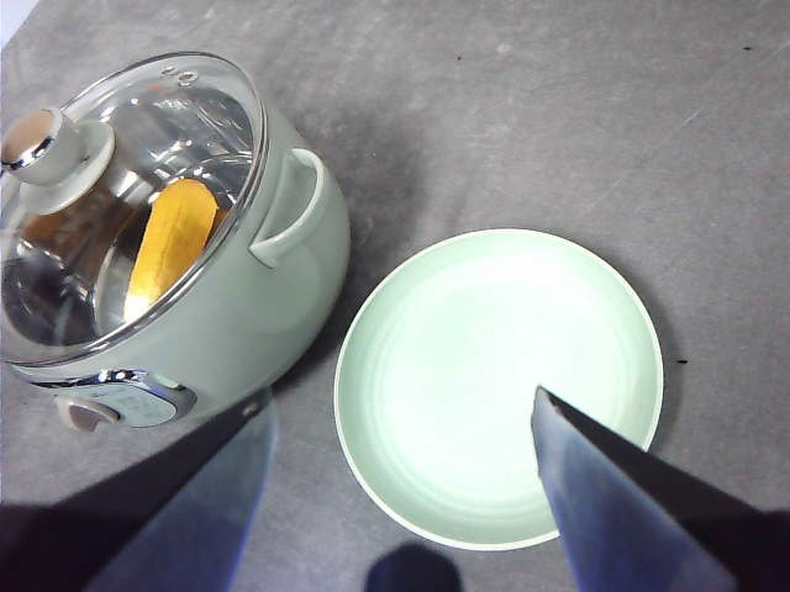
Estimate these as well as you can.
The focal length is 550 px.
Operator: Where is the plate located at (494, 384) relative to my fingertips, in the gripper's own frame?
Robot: right 57 millimeters, down 107 millimeters, forward 190 millimeters
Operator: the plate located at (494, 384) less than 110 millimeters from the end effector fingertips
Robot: nope
